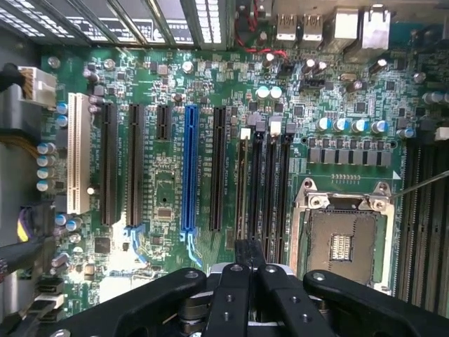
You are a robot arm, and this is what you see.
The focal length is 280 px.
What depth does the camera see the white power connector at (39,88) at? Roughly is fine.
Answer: 0.18m
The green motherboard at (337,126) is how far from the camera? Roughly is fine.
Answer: 0.20m
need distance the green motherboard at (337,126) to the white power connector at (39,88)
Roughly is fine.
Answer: 0.21m
